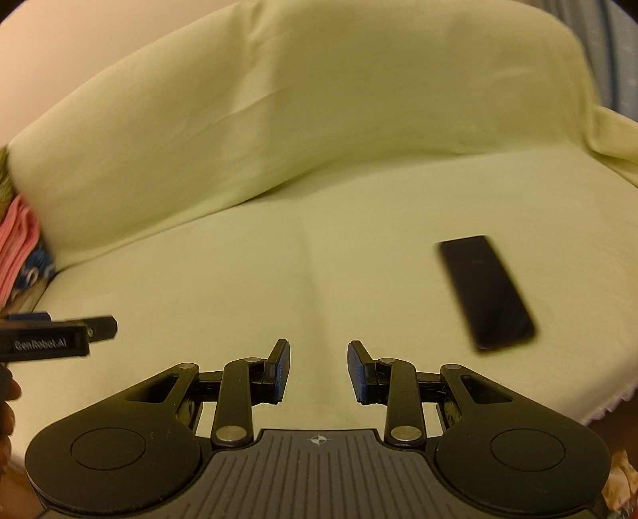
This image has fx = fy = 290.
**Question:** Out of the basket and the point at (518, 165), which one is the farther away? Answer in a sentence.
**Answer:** The camera can't see the basket from here.

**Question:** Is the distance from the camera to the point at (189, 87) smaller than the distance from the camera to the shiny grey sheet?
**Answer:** This image doesn't seem to have a shiny grey sheet in it.

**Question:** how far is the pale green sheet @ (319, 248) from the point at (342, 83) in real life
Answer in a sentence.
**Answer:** The point at (342, 83) and the pale green sheet @ (319, 248) are 0.340 m apart.

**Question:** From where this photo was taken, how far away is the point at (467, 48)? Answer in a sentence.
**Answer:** The camera's distance to the point at (467, 48) comes out to 0.448 m.

